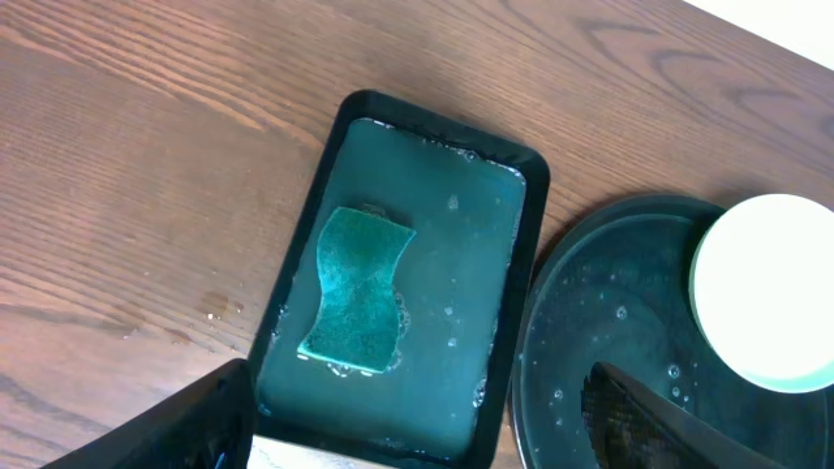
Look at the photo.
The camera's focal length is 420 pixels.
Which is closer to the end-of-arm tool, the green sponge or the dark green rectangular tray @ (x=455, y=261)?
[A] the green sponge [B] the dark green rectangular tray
A
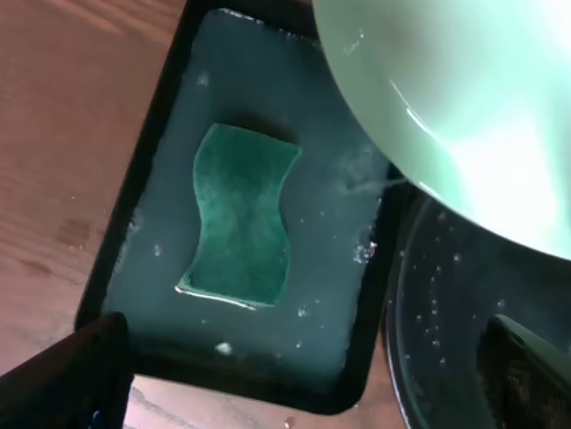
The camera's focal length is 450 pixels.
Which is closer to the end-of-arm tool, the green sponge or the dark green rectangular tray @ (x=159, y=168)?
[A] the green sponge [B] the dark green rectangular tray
A
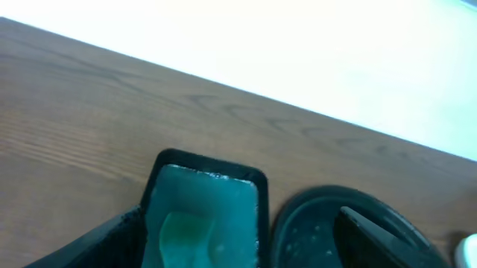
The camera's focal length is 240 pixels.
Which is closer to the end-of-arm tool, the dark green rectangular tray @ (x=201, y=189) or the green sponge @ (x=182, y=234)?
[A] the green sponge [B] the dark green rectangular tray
A
